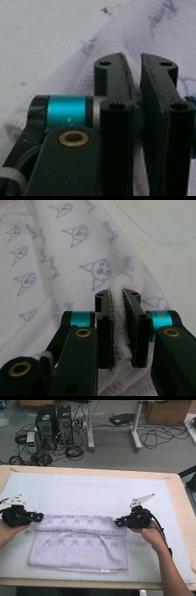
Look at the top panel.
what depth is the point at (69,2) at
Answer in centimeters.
19.1 centimeters

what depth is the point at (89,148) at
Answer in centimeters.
6.9 centimeters

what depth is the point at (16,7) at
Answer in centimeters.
18.3 centimeters

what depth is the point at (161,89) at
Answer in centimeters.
8.7 centimeters

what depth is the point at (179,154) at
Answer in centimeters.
8.0 centimeters

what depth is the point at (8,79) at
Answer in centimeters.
16.1 centimeters

